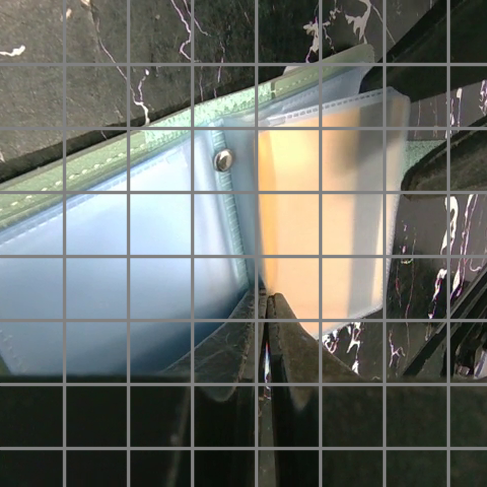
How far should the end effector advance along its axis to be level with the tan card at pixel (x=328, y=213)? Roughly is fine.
2 cm from the fingertips.
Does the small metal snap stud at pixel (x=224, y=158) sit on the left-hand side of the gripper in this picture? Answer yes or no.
yes
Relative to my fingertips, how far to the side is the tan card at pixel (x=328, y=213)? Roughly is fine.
Roughly 2 cm to the right.
